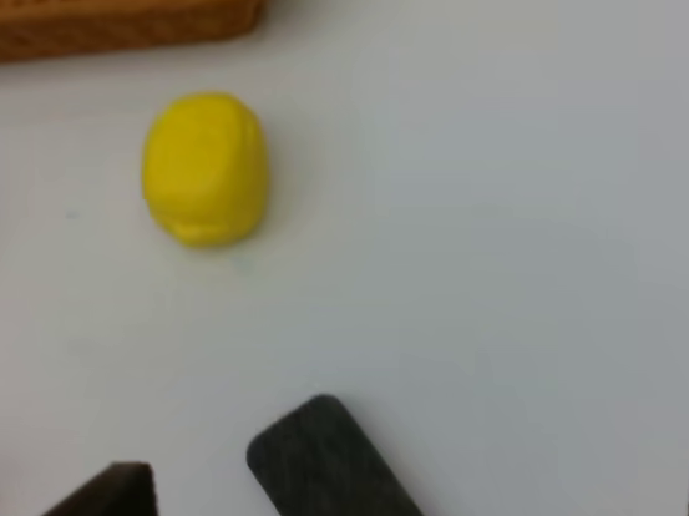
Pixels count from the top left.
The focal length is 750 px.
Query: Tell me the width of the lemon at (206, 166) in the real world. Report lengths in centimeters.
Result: 6 cm
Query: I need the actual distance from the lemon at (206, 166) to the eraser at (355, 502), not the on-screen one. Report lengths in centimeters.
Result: 17 cm
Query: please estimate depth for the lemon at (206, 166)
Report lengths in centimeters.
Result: 35 cm
